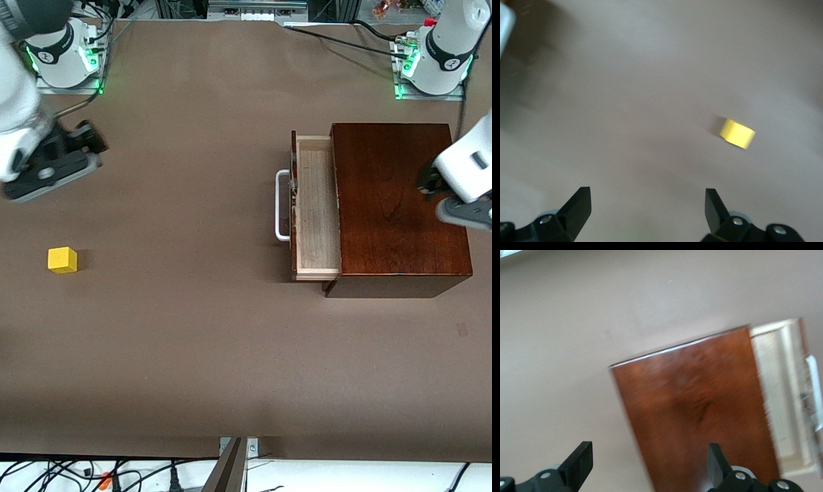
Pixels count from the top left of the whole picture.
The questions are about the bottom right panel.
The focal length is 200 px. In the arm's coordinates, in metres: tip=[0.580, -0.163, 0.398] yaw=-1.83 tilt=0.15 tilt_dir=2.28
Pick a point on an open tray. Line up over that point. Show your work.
Open tray: pixel (782, 396)
Going straight down, the gripper lands at: (666, 384)
Error right in the image ≈ 0.259 m
Error up in the image ≈ -0.057 m
Image right, in the arm's axes = (cos(yaw), sin(yaw)) = (cos(-1.83), sin(-1.83)) = (-0.256, -0.967)
Image up, in the arm's axes = (-sin(yaw), cos(yaw)) = (0.967, -0.256)
Move = error right × image right + error up × image up = 0.259 × (-0.256, -0.967) + (-0.057) × (0.967, -0.256) = (-0.121, -0.236) m
New position = tip + move = (0.580, -0.163) + (-0.121, -0.236) = (0.459, -0.399) m
Length of the move = √((-0.121)² + (-0.236)²) = 0.265 m
Lined up to begin with (within 0.02 m)? 0.265 ≥ 0.02, so no
